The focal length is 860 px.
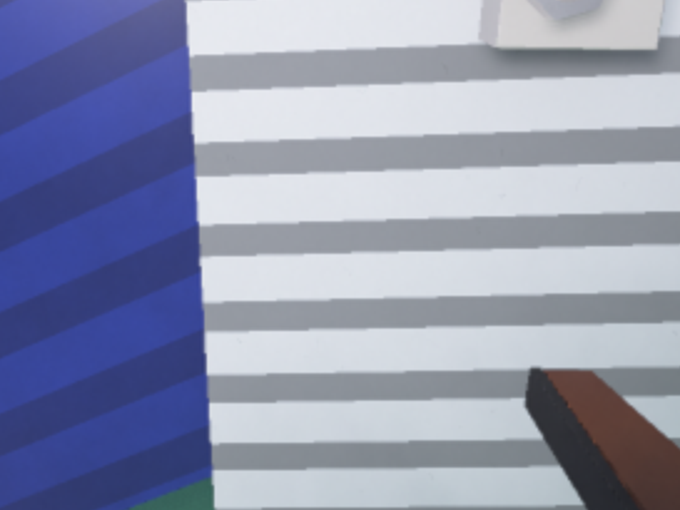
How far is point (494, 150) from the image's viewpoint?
44.8 centimetres

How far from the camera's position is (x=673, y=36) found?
1.430 feet

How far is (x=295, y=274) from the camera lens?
0.46 m

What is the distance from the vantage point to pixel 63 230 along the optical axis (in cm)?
44.5

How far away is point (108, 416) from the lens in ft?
1.59

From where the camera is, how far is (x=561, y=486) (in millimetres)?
520
